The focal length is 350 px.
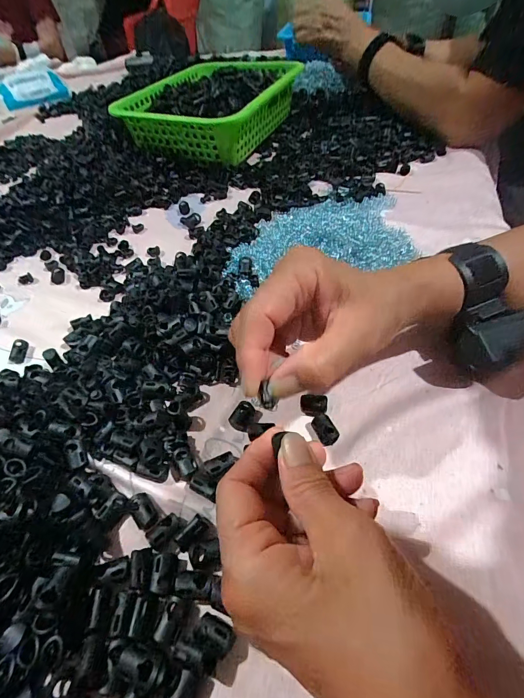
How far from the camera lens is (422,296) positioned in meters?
0.231

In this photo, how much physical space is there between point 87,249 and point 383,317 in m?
0.366

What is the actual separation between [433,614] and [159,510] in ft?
0.533

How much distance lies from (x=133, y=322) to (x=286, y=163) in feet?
1.192

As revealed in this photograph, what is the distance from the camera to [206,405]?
0.274 metres

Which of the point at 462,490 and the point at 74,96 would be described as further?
the point at 74,96

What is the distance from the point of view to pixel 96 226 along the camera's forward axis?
1.476ft

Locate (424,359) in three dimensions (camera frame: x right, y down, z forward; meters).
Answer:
(0.132, 0.008, 0.287)

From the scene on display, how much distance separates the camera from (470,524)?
8.17 inches

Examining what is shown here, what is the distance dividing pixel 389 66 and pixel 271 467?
0.605 m

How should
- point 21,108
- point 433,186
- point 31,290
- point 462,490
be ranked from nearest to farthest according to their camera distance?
1. point 462,490
2. point 31,290
3. point 433,186
4. point 21,108

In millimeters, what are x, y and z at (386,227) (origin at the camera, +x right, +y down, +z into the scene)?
(141, -138, 400)

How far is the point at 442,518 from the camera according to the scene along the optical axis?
211 millimetres

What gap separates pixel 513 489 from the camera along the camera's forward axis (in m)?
0.218

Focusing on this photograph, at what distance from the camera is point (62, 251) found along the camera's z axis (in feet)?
1.377

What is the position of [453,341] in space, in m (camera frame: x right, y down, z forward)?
(0.147, -0.006, 0.273)

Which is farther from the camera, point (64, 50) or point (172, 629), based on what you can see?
point (64, 50)

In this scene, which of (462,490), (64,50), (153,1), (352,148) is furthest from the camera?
(153,1)

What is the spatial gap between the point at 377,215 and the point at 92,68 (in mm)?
1119

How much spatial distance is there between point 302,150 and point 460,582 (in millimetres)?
559

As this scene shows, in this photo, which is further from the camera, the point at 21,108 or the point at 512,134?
the point at 21,108

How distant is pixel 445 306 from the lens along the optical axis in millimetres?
247

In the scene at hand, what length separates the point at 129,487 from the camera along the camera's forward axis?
0.232 metres
